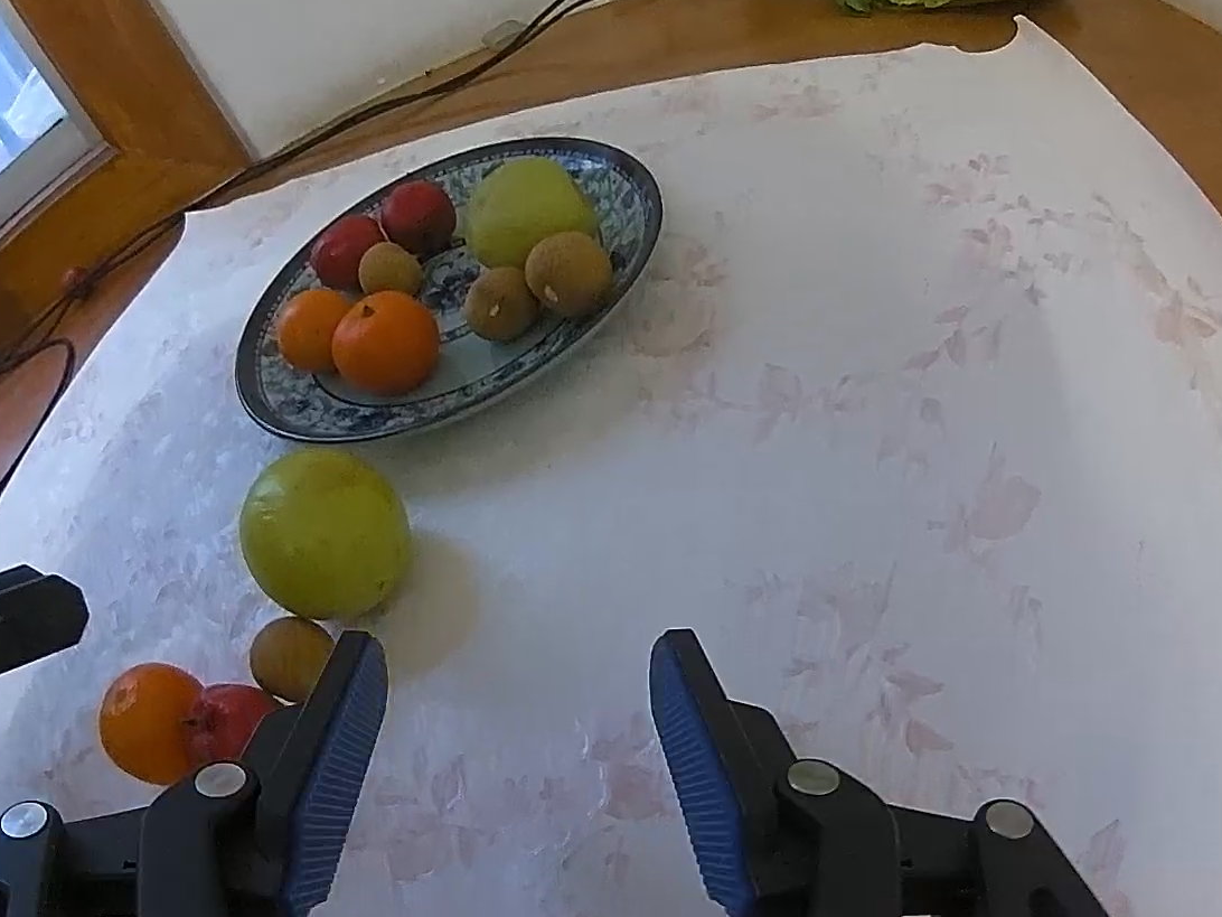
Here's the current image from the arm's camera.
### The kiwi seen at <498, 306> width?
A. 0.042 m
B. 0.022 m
B. 0.022 m

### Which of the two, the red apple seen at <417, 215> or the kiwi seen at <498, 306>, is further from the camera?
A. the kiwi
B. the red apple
B. the red apple

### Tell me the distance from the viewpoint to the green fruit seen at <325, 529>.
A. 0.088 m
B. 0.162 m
B. 0.162 m

